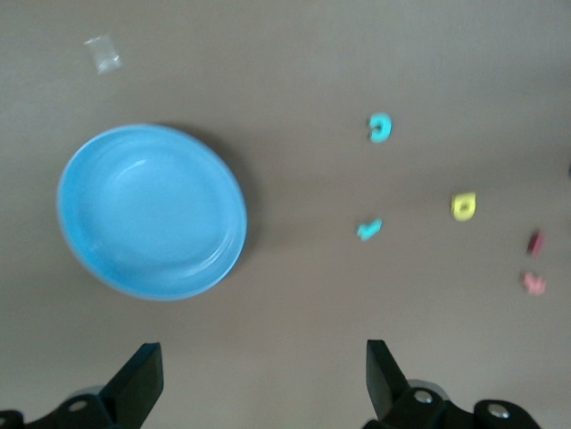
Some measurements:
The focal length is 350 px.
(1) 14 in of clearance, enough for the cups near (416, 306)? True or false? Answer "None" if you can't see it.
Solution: None
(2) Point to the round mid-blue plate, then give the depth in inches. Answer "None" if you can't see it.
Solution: (151, 212), 15.3 in
